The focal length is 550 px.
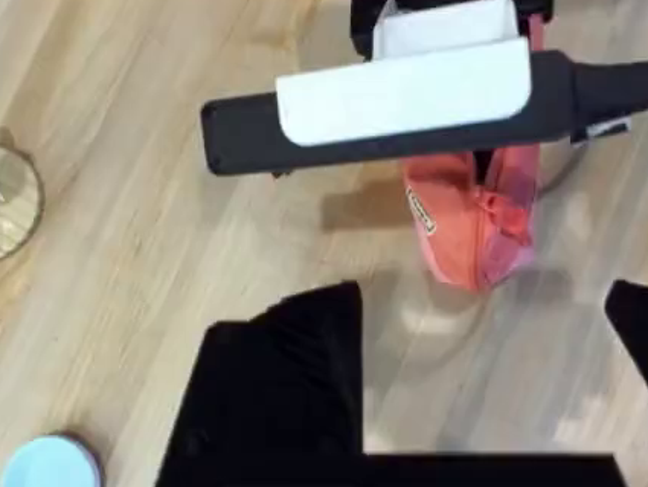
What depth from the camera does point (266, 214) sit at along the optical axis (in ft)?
1.50

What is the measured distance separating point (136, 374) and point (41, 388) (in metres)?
0.08

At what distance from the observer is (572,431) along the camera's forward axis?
39.0 centimetres

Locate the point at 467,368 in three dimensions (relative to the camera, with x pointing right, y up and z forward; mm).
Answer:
(108, -94, 410)

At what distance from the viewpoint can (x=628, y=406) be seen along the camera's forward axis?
1.264 feet

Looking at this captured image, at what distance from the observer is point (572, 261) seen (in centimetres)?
40.8

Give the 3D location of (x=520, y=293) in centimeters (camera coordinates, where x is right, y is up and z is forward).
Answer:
(14.9, -3.8, 41.1)

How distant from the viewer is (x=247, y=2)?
0.49 metres

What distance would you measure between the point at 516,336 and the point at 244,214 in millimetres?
235

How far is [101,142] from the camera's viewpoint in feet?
1.63

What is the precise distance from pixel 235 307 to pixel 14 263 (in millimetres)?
202

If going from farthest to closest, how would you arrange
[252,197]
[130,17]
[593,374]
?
[130,17] > [252,197] > [593,374]

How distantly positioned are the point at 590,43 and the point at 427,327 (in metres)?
0.26

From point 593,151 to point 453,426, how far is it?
0.771 feet

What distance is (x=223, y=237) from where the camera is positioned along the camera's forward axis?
463 millimetres

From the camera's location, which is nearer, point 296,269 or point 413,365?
point 413,365

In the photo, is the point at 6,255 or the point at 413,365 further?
the point at 6,255

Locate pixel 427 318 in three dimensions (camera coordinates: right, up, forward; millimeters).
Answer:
(80, -58, 421)

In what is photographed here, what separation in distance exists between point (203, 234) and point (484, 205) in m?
0.24

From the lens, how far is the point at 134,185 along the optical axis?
485 millimetres

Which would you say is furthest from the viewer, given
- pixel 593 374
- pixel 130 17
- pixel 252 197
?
pixel 130 17

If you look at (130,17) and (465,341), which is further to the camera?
(130,17)

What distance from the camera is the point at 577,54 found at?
1.413 ft
